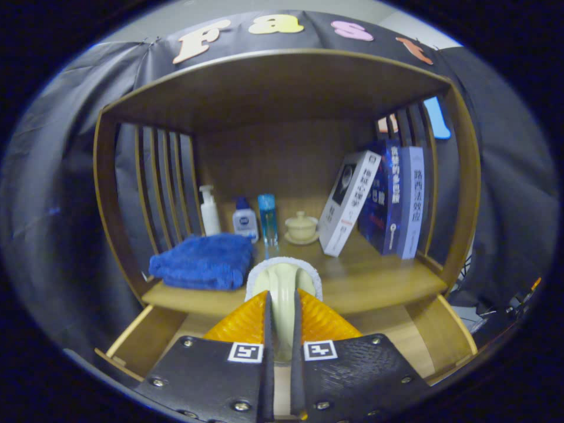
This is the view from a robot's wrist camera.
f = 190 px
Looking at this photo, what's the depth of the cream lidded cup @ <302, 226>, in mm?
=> 445 millimetres
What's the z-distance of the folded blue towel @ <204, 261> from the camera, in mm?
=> 284 millimetres
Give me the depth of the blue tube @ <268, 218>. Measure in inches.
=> 18.4 inches
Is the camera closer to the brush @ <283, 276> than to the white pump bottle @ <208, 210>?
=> yes
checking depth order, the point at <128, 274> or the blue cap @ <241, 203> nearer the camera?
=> the point at <128, 274>
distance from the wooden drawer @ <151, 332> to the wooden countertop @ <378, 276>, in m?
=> 0.434 metres
